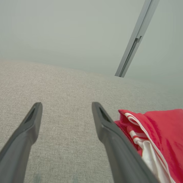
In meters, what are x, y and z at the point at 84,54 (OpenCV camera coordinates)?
(-0.043, -0.219, 0.747)

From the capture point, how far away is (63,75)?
389mm

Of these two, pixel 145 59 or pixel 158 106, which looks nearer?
pixel 158 106

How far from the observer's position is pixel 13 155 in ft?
0.179

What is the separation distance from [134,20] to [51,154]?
0.754 meters

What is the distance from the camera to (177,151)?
0.198m

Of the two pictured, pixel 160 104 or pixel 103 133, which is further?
pixel 160 104

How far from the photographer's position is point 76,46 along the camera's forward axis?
717mm

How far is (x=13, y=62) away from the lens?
41.4 cm

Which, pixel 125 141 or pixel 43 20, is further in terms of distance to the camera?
pixel 43 20

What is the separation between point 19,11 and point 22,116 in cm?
63.6

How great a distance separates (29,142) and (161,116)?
25.2 cm

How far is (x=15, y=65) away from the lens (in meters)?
0.390

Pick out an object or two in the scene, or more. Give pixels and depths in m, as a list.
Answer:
- garment (171, 137): 0.214 m

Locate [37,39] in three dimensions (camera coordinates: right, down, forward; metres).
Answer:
(-0.299, -0.294, 0.664)

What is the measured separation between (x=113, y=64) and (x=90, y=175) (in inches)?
28.08

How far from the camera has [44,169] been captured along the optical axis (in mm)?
151

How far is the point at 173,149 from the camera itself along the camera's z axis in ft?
0.651
